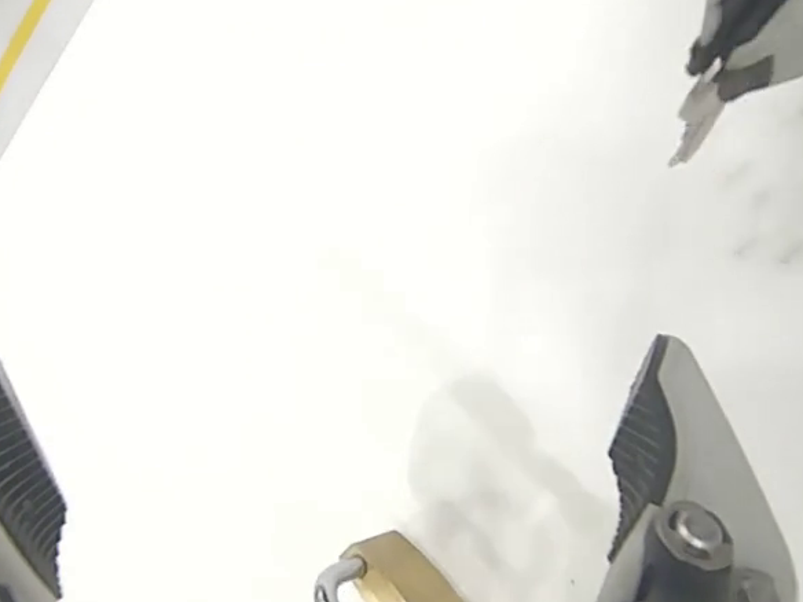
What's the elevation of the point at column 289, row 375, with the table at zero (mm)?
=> It's 0 millimetres up.
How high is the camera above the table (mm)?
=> The camera is at 221 millimetres.
